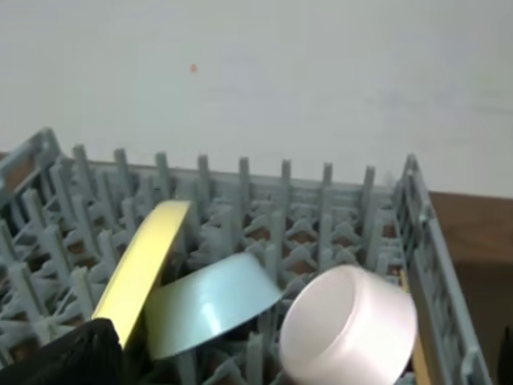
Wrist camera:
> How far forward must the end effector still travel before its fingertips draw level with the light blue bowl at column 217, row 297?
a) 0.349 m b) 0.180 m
b
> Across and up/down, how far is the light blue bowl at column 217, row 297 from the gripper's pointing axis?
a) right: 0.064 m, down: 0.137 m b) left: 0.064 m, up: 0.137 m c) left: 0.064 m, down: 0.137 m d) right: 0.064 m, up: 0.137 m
c
